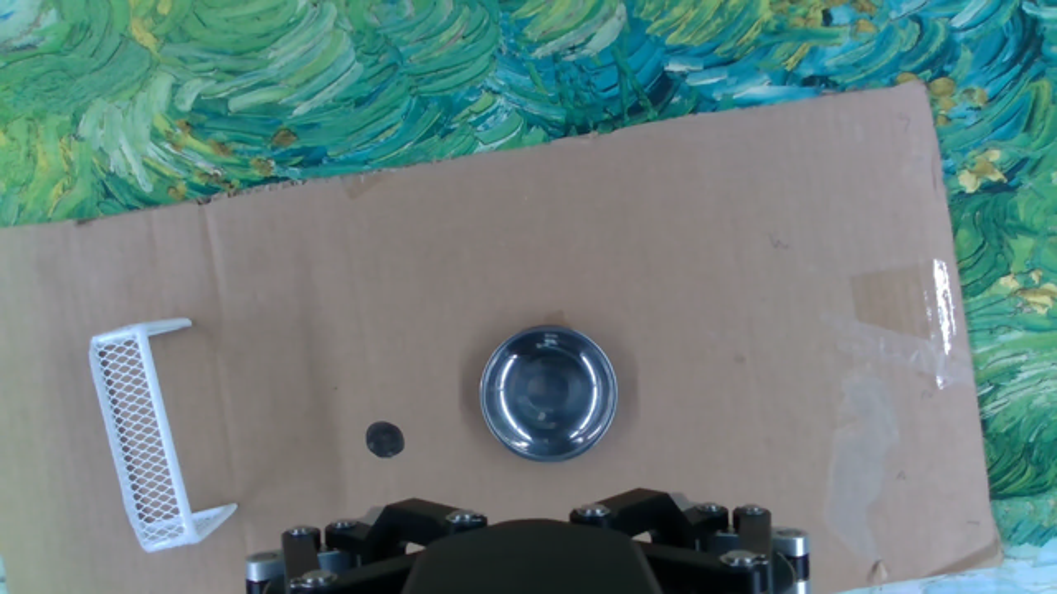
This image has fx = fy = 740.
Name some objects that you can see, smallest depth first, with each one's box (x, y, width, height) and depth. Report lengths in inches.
1. white mesh rack: [89, 318, 147, 235], 15.1 in
2. metal bowl: [481, 327, 137, 135], 16.9 in
3. black round disc: [365, 421, 40, 38], 17.4 in
4. brown cardboard sheet: [0, 84, 998, 510], 17.5 in

